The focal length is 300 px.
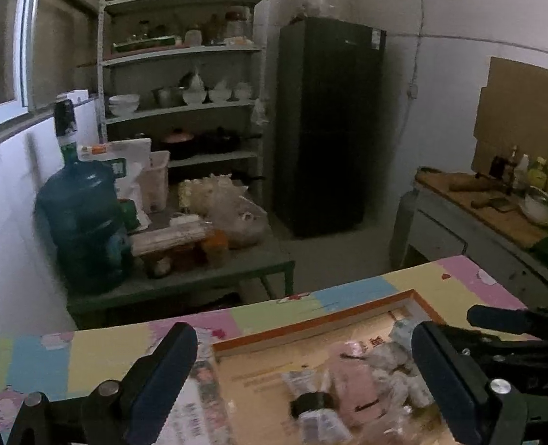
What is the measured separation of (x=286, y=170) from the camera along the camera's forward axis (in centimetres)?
199.4

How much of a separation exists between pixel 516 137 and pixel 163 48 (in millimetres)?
1920

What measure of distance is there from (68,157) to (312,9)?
169.5 cm

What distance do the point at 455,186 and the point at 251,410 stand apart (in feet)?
3.637

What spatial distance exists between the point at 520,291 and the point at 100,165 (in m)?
1.378

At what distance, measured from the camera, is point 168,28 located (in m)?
1.604

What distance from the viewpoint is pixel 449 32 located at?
1259mm

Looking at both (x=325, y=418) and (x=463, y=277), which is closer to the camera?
(x=325, y=418)

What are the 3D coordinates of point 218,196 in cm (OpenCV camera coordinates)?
(-20.2, -9.4, 108.2)

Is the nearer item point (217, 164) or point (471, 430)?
point (471, 430)

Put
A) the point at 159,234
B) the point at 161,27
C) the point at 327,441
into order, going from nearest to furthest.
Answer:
the point at 327,441 < the point at 159,234 < the point at 161,27

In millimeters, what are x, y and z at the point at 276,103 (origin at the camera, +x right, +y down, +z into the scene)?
(6, -830, 1983)

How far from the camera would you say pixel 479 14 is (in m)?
1.025

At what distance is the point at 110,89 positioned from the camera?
1644 millimetres

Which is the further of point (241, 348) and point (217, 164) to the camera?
point (217, 164)

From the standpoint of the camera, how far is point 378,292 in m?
0.443

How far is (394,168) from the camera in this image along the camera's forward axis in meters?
1.976

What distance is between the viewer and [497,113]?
1111mm

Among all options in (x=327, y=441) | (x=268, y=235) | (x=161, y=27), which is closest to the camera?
(x=327, y=441)

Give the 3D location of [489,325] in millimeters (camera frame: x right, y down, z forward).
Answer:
(171, 81, 184)

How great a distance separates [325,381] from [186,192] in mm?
1233

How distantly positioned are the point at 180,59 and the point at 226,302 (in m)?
1.572

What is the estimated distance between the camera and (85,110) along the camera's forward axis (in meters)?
1.223
